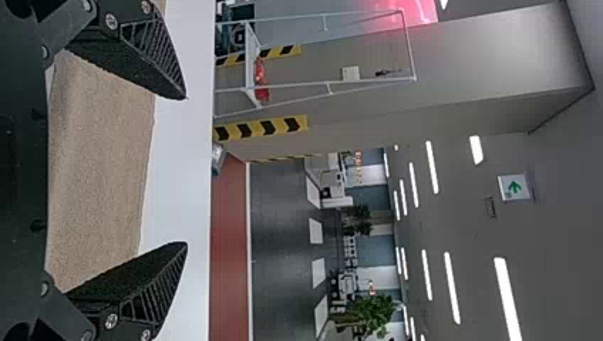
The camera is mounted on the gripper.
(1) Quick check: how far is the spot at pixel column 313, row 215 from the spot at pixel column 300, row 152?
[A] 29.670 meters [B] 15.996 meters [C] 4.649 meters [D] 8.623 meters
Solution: [C]
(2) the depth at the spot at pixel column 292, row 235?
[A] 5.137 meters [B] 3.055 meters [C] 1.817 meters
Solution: [A]
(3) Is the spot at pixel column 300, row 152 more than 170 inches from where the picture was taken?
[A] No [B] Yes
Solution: [A]
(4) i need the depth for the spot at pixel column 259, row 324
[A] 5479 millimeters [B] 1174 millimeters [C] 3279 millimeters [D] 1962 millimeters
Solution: [C]
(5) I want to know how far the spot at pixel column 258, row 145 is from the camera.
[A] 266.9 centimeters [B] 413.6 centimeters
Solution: [A]
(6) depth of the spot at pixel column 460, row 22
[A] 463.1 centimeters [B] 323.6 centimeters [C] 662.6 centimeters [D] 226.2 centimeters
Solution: [D]
